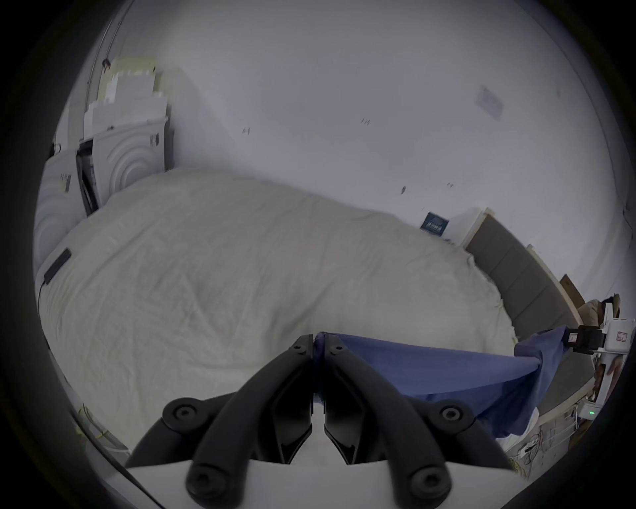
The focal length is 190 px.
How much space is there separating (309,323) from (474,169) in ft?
4.126

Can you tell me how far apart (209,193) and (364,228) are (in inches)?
28.03

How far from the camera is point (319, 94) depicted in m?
0.737

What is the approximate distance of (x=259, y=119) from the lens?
0.844 metres

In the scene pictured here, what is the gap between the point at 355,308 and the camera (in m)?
0.458

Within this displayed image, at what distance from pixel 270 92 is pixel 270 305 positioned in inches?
41.93

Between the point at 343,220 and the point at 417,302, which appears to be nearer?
the point at 417,302

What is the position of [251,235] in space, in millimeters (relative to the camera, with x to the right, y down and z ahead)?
(-213, -62, 567)

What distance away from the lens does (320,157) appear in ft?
3.111

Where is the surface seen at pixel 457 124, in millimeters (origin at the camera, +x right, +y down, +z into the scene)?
(779, -731, 683)

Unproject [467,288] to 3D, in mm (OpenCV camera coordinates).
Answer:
(652, 147, 647)

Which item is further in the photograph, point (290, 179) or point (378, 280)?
point (290, 179)

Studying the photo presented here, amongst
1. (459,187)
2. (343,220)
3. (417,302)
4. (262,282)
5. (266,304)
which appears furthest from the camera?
(459,187)

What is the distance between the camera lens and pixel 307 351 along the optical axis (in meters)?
0.087

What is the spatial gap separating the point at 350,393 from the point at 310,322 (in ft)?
1.146

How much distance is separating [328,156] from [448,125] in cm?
72.0

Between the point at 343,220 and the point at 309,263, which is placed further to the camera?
the point at 343,220

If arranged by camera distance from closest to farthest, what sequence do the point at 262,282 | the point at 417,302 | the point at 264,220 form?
1. the point at 262,282
2. the point at 417,302
3. the point at 264,220

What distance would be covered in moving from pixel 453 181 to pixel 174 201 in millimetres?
1452

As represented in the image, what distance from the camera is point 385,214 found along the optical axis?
103.1cm

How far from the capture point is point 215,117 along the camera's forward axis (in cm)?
83.4

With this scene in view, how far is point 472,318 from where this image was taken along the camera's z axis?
515mm

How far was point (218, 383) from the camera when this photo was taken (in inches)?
9.70
